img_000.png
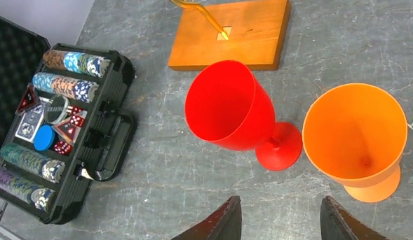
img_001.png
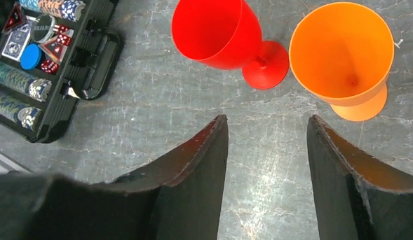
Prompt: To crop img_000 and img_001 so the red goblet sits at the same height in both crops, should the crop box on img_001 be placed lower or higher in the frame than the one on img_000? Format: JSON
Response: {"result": "higher"}

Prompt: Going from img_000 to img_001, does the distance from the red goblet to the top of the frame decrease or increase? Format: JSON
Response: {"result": "decrease"}

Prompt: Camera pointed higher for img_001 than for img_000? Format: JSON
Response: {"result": "no"}

